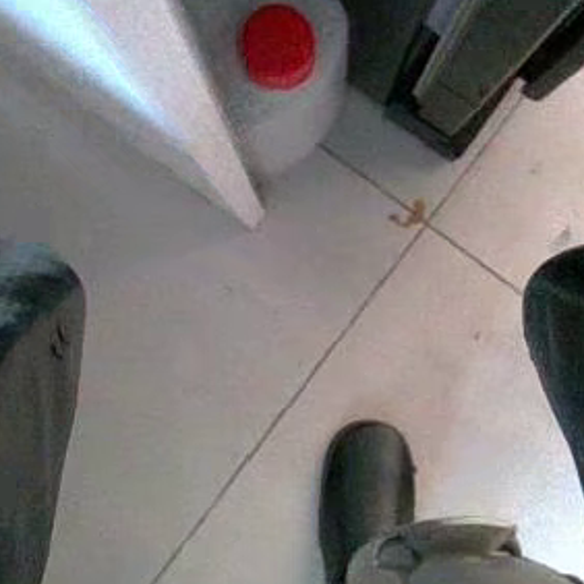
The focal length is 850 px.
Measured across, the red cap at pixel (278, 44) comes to 4.0 cm.
